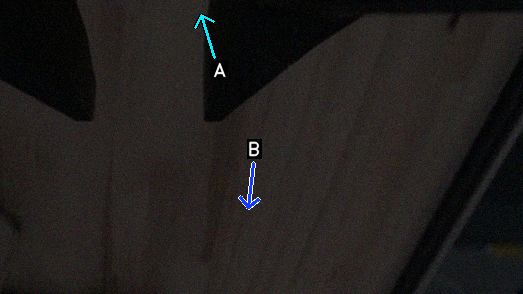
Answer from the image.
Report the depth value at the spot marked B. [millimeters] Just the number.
555
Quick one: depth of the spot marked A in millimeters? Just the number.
441
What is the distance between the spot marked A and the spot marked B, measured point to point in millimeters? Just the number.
234
